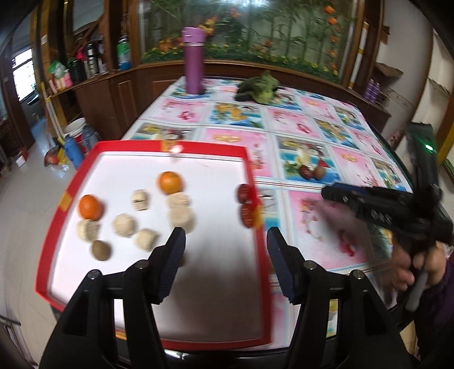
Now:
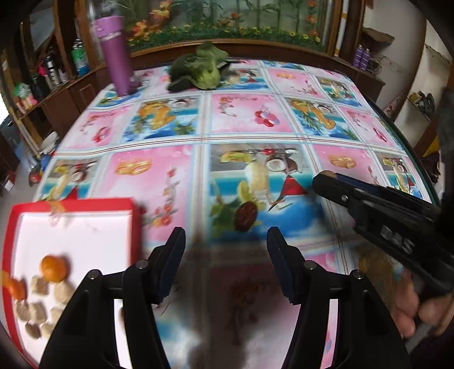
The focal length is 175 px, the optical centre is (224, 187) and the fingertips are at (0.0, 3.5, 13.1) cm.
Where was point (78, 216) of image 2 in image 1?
[189, 158]
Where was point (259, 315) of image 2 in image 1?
[317, 218]
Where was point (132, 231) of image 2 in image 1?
[247, 167]
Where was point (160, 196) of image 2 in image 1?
[251, 155]
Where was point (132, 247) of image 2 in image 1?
[248, 175]
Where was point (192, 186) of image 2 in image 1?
[271, 154]
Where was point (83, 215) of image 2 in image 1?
[195, 157]
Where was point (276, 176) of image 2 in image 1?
[313, 157]
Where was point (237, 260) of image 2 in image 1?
[301, 189]
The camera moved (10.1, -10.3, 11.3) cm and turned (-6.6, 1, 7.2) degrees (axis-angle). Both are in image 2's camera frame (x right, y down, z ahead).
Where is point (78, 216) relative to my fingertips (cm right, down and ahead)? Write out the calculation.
Match in image 1: (189, 158)
Lens distortion: too large to triangulate
Depth: about 14.8 cm
Right of the camera: about -17.0 cm
Down from the camera: about 3.4 cm
From the fingertips = (right, down, depth) - fingertips = (-17.0, 3.4, 14.8) - (0.0, 3.5, 13.1) = (-17.0, -0.1, 1.7) cm
If I closed now, would that point be between the fingertips? no
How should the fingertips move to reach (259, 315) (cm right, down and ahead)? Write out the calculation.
Match in image 1: (317, 218)
Lens distortion: too large to triangulate
Depth: about 11.1 cm
Right of the camera: about 2.8 cm
Down from the camera: about 10.3 cm
From the fingertips = (right, down, depth) - fingertips = (2.8, 10.3, 11.1) - (0.0, 3.5, 13.1) = (2.8, 6.8, -2.0) cm
If I closed now, would that point be between the fingertips? no
